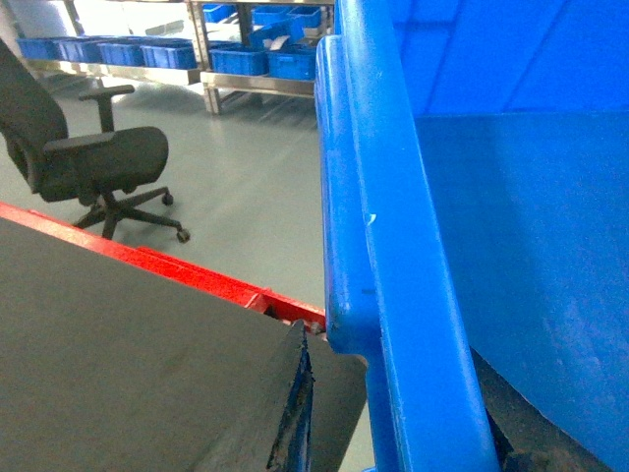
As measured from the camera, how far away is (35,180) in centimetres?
138.4

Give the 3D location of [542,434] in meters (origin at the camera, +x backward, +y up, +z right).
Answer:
(-0.066, -0.032, 0.037)

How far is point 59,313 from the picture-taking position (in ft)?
1.678

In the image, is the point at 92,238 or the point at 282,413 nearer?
the point at 282,413

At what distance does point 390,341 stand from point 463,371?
0.52 inches

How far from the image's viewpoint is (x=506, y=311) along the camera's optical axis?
24.1 cm

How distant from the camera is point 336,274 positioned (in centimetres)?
8.5

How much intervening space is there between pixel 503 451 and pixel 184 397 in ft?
1.329

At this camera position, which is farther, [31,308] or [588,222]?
[31,308]

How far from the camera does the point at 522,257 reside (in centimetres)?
25.8

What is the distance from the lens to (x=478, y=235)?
26.3cm

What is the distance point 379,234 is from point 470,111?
0.259 m

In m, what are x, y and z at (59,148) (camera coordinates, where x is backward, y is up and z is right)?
(-1.329, 0.323, -0.887)

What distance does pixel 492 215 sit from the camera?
27.1 cm

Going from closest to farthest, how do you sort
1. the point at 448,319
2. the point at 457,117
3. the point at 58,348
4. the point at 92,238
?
1. the point at 448,319
2. the point at 457,117
3. the point at 58,348
4. the point at 92,238

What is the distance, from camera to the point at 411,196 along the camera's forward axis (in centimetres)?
8.4

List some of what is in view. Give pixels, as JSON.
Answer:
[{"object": "black office chair", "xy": [99, 162]}]
